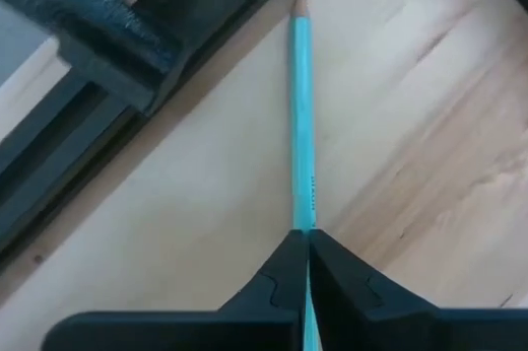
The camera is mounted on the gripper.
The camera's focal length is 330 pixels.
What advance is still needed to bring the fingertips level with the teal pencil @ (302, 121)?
10 millimetres
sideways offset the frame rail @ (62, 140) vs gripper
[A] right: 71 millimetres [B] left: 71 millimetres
B
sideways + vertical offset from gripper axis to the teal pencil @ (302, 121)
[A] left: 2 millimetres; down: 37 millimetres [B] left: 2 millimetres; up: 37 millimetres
B
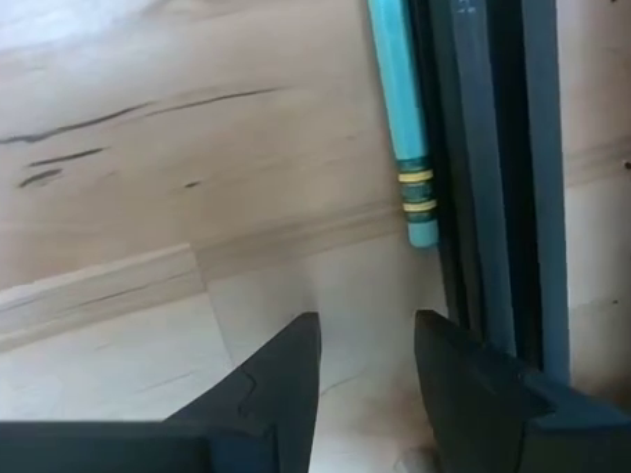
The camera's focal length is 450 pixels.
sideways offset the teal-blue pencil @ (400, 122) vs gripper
Right: 5 millimetres
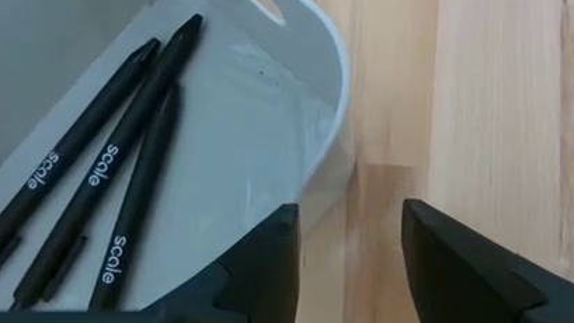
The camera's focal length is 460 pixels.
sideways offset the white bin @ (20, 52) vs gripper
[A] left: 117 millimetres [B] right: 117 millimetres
A
